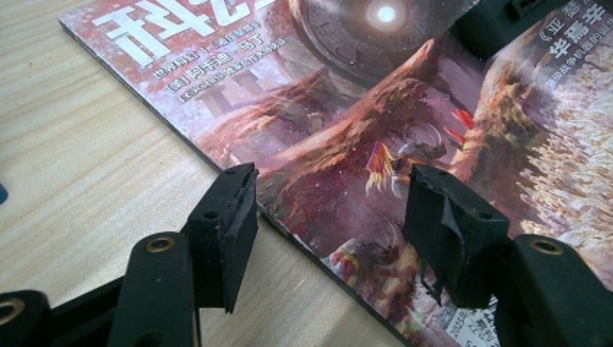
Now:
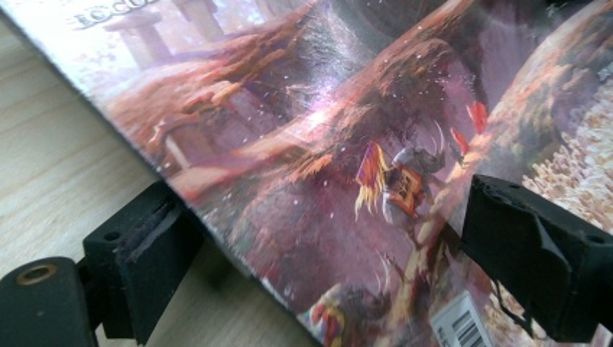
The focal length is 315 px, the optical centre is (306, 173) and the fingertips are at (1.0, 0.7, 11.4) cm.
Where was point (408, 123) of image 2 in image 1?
[441, 60]
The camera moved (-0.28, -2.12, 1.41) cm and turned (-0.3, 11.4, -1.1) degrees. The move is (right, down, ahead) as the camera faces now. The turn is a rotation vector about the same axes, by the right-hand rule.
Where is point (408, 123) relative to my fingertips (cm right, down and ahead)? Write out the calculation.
Same point in image 1: (441, 60)
Lens distortion: small
Corrected for the turn = (441, 60) rotated by (0.3, -11.4, 1.1) degrees = (374, 67)
Shift in y = 67 - 123 = -56 px
Pixels from centre = 67 - 173 = -106 px
Depth = (focal length * move down - pixels from centre * move ahead) / shift = (315 * (-2.12) - (-106) * 1.41) / (-56) = (-667.8 - (-149.46)) / (-56) = -518.34 / (-56) = 9.3 cm
Right of the camera = (x - centre x) * depth / focal length = (408 - 306) * 9.3 / 315 = 3.0 cm
Down from the camera = (y - centre y) * depth / focal length = (123 - 173) * 9.3 / 315 = -1.5 cm
From the fingertips = (right, down, depth) - fingertips = (3.0, -1.5, 9.3) - (1.0, 0.7, 11.4) = (2.0, -2.2, -2.1) cm
Would closing now pinch that exact spot? no
